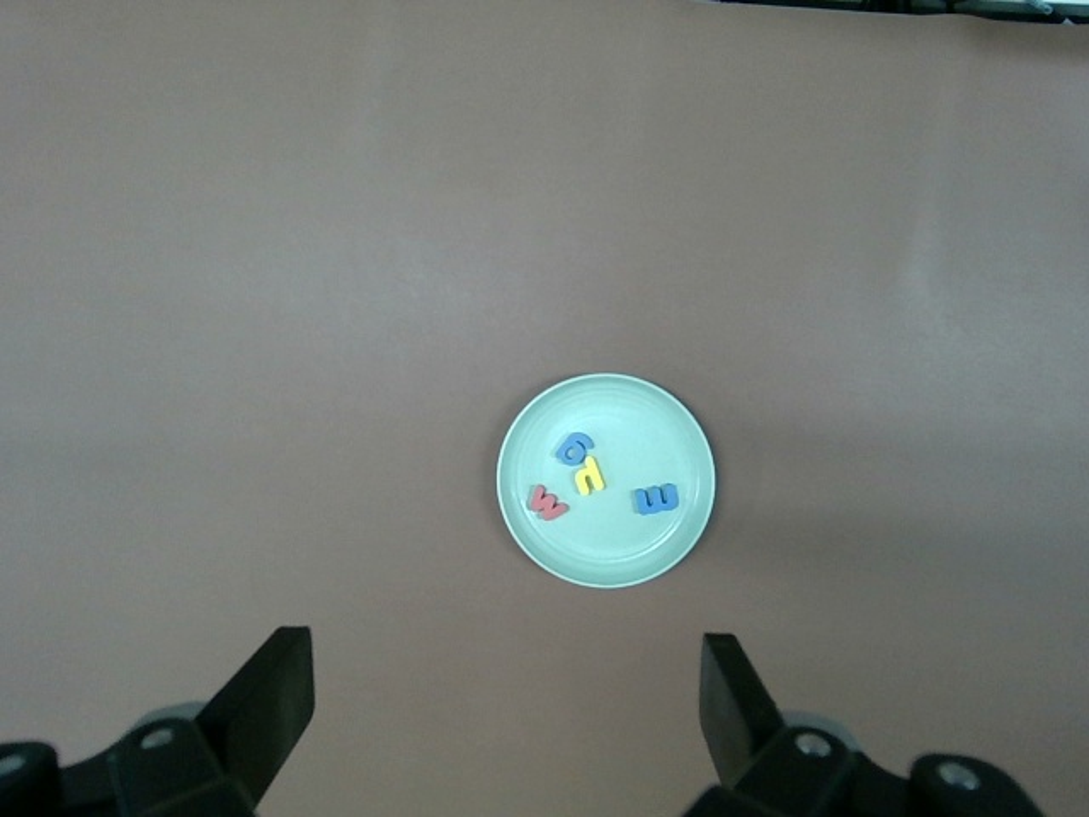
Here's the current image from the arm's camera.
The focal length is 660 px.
**Would a 8.3 cm slot accommodate the green plate widthwise?
1: No
2: Yes**
1

